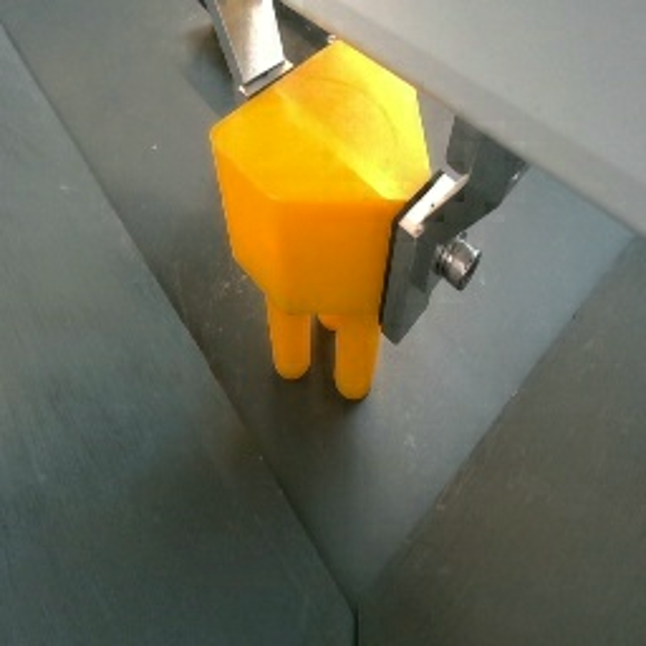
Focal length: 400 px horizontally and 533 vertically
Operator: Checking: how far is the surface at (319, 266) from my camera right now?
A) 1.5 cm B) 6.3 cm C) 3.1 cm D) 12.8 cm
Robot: D
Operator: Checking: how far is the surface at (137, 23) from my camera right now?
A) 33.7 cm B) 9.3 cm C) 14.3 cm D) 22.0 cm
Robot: A
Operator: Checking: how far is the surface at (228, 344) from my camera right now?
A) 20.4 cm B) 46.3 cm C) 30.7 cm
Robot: A
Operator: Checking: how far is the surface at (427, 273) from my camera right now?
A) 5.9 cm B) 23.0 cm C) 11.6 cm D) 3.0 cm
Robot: C
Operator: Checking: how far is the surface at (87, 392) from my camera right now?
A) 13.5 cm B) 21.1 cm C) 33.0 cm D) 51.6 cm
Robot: A
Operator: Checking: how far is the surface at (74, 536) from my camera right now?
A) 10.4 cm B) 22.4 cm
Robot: A
